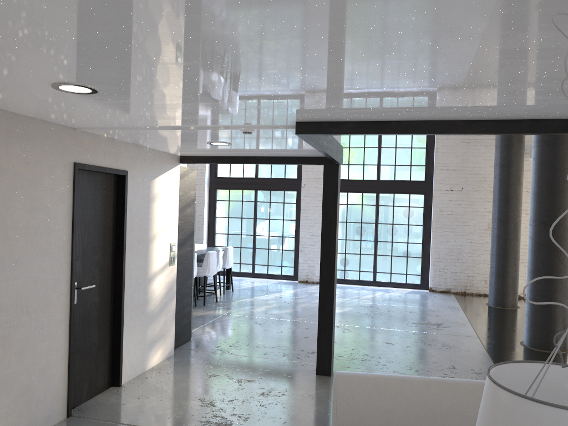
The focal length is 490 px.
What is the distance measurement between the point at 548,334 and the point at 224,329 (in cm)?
430

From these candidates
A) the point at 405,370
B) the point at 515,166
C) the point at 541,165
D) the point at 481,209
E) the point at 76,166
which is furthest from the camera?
the point at 481,209

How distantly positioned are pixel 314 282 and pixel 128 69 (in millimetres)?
9890

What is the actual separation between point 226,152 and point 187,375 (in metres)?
2.31

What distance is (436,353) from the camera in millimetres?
6084

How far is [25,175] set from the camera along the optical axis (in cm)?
338

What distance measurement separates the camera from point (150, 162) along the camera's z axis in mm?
4993

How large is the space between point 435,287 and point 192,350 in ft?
22.5

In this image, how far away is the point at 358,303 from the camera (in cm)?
934

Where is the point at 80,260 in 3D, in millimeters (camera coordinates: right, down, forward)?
(-1684, 330, 4075)

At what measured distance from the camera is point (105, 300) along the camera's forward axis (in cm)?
443

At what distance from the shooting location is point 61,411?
12.6 feet

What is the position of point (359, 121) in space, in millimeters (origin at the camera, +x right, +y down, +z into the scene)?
(479, -634, 3137)

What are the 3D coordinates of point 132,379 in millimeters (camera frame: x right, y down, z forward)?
(-1478, 1550, 4793)

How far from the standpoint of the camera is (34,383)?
353cm

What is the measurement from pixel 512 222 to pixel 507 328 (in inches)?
98.2

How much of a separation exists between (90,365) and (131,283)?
833mm

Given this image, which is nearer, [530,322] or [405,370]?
[405,370]

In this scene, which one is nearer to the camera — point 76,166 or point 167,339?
point 76,166

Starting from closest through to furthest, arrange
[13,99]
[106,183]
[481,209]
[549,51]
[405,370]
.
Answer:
1. [549,51]
2. [13,99]
3. [106,183]
4. [405,370]
5. [481,209]

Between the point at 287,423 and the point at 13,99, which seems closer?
the point at 13,99

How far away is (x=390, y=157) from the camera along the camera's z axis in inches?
455

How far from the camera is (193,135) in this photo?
157 inches
